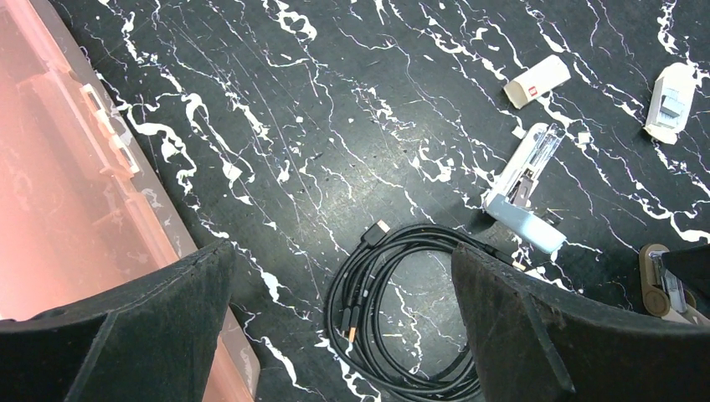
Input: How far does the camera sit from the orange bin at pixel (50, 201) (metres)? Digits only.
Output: 0.21
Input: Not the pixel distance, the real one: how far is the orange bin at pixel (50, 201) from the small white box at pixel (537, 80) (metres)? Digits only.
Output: 0.40
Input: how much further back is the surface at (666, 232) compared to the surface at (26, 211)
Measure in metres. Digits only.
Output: 0.14
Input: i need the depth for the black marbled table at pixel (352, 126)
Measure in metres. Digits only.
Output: 0.35
